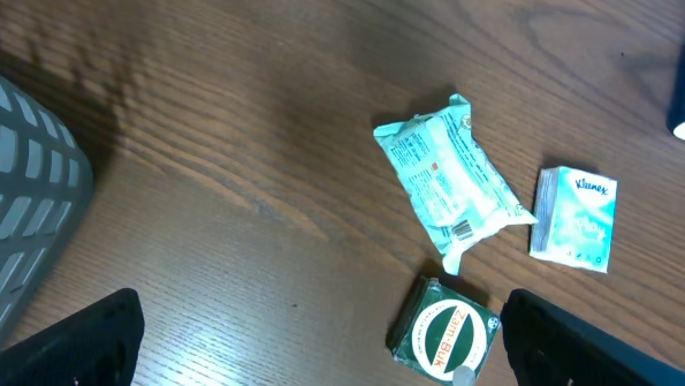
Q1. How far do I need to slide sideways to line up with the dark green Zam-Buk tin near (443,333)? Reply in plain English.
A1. Approximately 3.5 inches to the right.

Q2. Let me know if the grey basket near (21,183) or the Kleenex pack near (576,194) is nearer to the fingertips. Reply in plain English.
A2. The closer one is the grey basket.

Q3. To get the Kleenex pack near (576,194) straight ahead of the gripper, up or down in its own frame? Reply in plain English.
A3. For pointing at the Kleenex pack near (576,194), the required vertical shift in the end effector's frame is down.

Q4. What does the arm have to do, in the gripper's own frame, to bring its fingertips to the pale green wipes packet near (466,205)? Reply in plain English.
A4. The fingertips will meet the pale green wipes packet near (466,205) after a gripper-frame move of 4.2 inches to the right, 2.5 inches down and 6.5 inches forward.

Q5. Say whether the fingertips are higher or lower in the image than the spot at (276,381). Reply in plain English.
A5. In the image, the fingertips appear higher than the spot at (276,381).

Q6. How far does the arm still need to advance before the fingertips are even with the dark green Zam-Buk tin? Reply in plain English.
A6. It's 4.8 inches.

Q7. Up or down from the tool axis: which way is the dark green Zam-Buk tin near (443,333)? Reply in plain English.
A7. In the gripper's frame, pointing straight at the dark green Zam-Buk tin near (443,333) requires the gripper to move down.

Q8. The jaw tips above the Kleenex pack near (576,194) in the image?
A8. No.

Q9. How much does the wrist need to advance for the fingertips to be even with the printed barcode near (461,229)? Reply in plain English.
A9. Looks like 6.2 inches.

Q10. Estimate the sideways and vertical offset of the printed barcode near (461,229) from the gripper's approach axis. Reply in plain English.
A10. To center the printed barcode near (461,229) on the tool axis, the gripper moves 4.1 inches to the right and 3.2 inches down.

